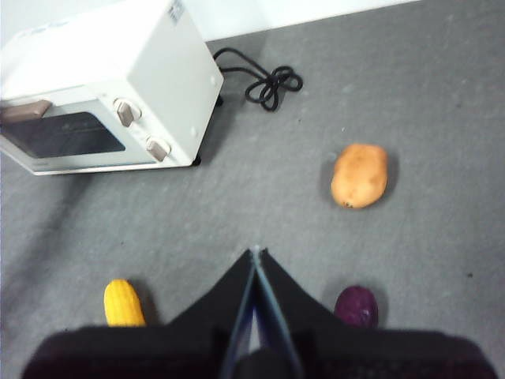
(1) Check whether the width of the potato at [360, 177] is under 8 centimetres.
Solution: yep
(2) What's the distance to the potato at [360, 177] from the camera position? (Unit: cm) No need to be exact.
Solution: 42 centimetres
